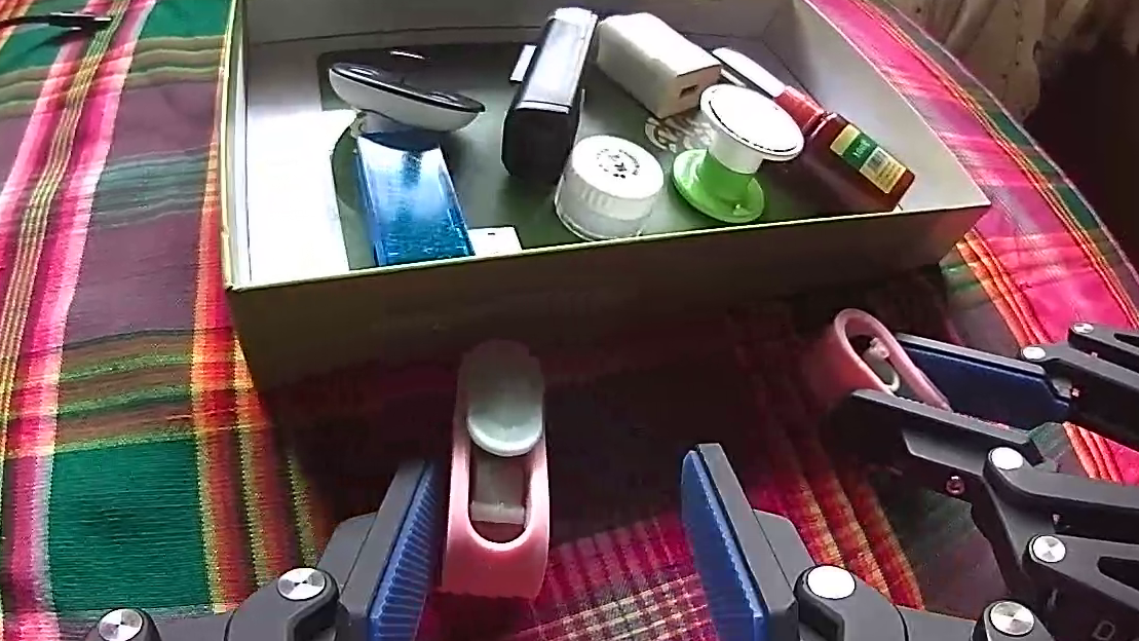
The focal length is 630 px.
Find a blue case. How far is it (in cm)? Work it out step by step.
Pixel: (416, 224)
Endpoints: (362, 206), (453, 187)
Size in pixels = sqrt((453 - 362)^2 + (206 - 187)^2) = 93 px
True size ≈ 2.3 cm
Depth = focal length * true size / size in pixels = 630 * 2.3 / 93 = 15.6 cm
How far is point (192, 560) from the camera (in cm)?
10.3
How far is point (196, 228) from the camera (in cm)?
14.9
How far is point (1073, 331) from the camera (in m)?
0.144
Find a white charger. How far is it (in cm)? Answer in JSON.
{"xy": [644, 52], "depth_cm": 21.2}
